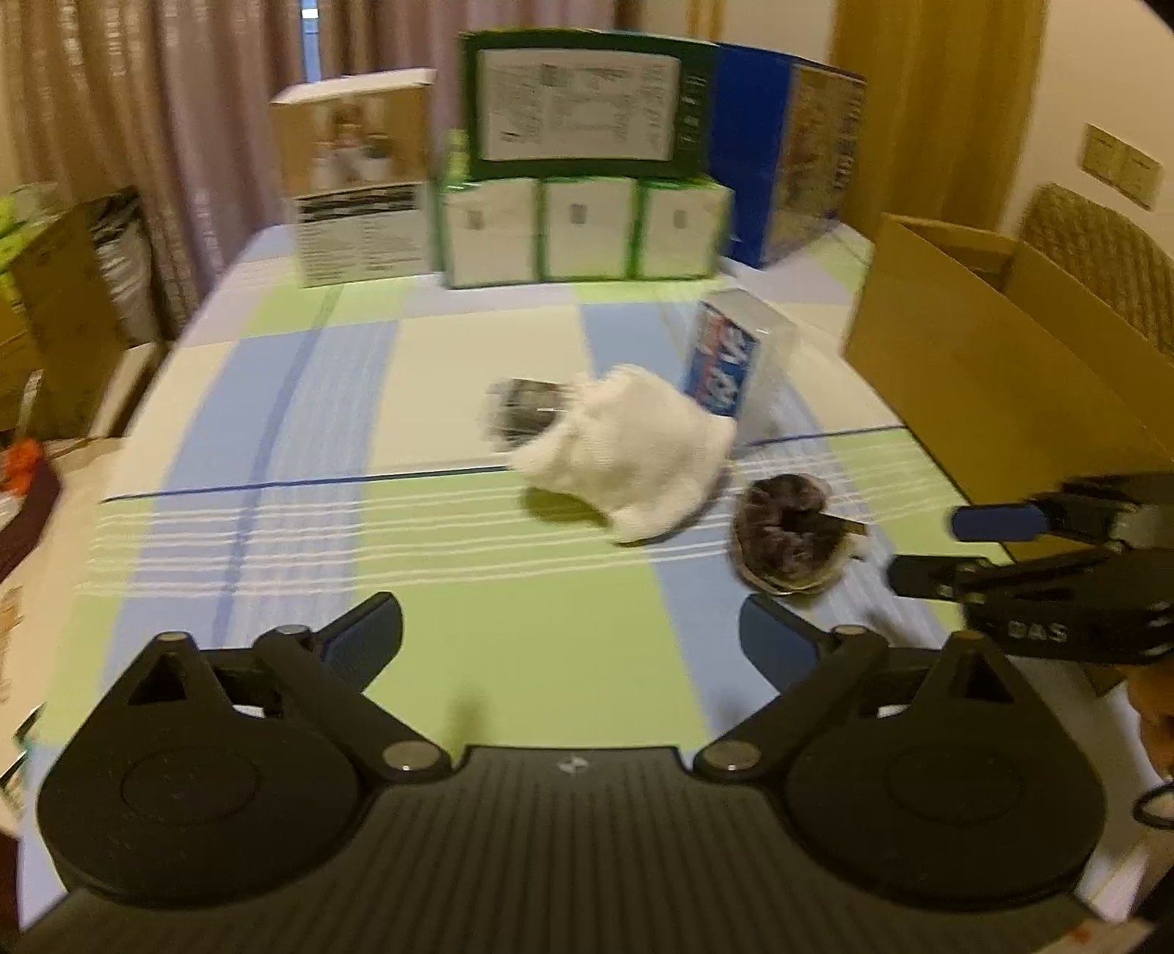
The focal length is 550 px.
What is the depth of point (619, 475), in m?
0.260
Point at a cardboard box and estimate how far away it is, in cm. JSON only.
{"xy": [1025, 385], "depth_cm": 23.9}
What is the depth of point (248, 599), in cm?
23.9
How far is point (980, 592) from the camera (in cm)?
15.2
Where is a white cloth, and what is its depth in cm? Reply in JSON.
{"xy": [633, 448], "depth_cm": 25.6}
